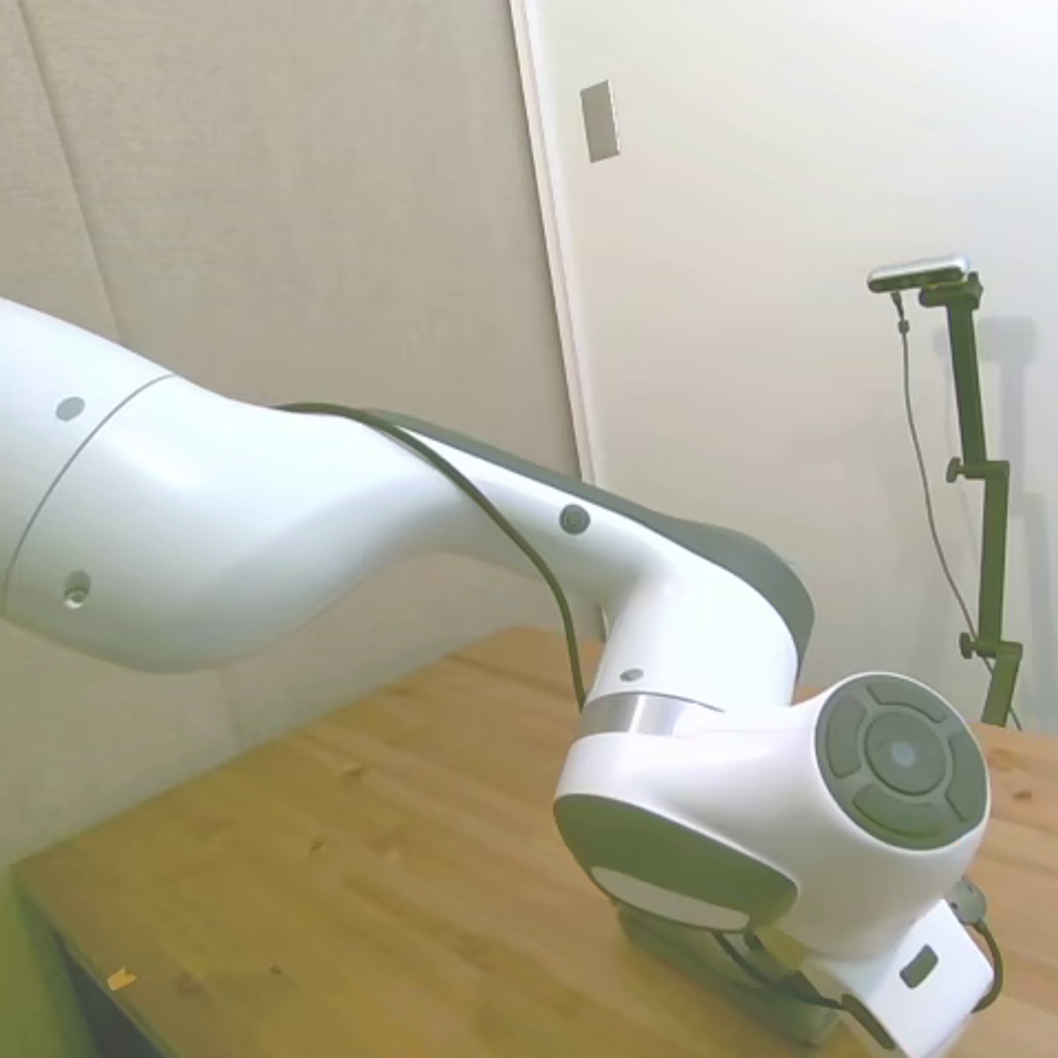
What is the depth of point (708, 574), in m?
0.410
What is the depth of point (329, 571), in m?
0.333
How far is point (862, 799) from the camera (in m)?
0.313
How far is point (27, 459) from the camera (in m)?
0.283
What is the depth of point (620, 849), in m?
0.348
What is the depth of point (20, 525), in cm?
28.4
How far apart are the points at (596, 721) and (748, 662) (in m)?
0.073
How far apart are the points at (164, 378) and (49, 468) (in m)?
0.056
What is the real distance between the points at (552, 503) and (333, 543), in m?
0.103
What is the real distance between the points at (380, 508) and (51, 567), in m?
0.111
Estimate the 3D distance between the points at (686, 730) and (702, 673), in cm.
3.1
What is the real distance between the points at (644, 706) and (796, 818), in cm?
7.9
